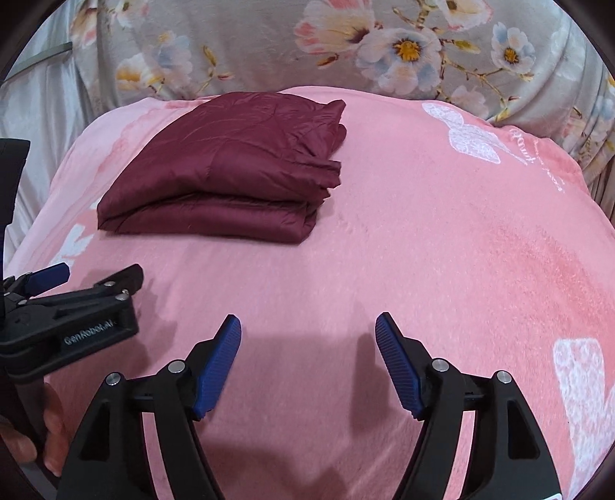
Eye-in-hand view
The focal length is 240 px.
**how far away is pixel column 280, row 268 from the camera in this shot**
About 16.6 centimeters.

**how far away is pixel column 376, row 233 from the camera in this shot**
About 18.7 centimeters.

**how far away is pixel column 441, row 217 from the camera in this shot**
About 19.8 centimeters.

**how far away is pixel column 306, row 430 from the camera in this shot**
About 9.6 centimeters.

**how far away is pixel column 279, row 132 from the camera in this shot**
About 19.1 centimeters.

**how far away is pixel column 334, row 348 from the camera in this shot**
About 12.7 centimeters.

